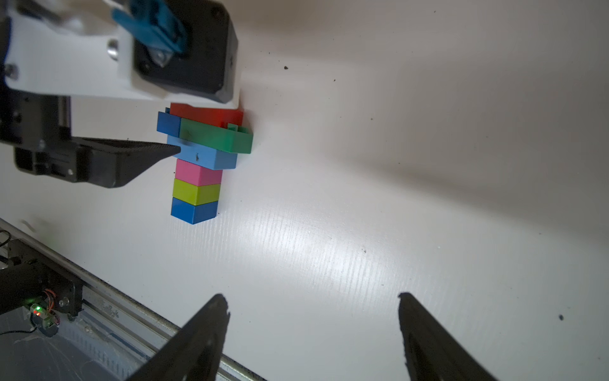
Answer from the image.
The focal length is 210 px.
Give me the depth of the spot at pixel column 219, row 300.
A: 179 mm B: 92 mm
B: 92 mm
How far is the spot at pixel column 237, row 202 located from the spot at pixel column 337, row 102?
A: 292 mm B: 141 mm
B: 141 mm
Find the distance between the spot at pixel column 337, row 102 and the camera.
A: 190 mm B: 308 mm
A: 190 mm
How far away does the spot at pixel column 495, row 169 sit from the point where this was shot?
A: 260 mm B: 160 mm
B: 160 mm
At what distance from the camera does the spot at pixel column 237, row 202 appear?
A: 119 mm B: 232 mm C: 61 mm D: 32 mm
B: 232 mm
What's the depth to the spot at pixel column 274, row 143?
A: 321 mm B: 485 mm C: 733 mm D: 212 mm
D: 212 mm
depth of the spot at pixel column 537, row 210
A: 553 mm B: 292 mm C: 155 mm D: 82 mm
C: 155 mm
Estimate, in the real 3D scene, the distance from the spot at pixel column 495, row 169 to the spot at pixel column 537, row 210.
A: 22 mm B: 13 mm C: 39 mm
C: 39 mm
